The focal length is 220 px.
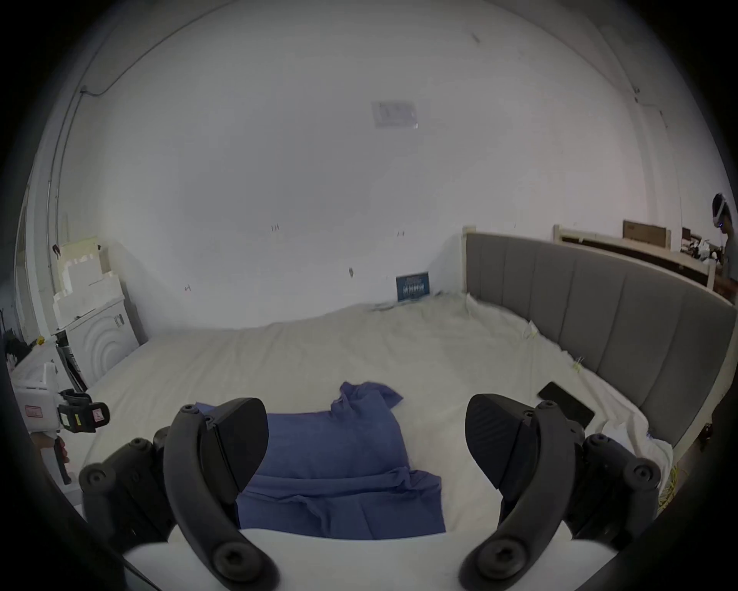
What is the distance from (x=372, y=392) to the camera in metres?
0.451

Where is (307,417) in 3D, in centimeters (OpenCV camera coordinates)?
(-14.2, 27.8, 43.8)

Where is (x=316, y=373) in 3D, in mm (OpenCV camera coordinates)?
(-155, 225, 604)

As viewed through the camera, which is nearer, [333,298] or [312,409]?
[312,409]

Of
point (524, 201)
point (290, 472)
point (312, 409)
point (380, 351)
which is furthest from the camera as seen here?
point (524, 201)

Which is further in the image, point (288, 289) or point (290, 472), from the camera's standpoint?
point (288, 289)

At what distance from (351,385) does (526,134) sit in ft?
5.560

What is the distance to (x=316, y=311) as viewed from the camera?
1112mm

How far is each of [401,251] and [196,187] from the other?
1.170 meters

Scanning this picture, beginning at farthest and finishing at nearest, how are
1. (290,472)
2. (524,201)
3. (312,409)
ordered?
(524,201) → (312,409) → (290,472)

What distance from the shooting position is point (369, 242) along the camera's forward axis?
3.435 ft

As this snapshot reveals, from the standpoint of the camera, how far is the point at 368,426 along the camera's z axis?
0.377 metres

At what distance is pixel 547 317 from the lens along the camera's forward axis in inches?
19.92

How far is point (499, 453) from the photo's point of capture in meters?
0.062

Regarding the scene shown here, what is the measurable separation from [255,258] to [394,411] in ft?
3.126

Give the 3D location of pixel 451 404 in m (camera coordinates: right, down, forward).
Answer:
(0.180, 0.237, 0.417)

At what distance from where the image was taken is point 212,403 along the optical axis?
471 mm

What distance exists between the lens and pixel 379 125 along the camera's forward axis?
2.847 ft

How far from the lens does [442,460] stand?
0.993 ft

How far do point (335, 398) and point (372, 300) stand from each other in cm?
68.5

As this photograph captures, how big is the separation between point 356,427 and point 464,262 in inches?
36.34

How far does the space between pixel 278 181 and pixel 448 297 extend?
1000 mm

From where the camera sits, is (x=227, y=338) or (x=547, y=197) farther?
(x=547, y=197)
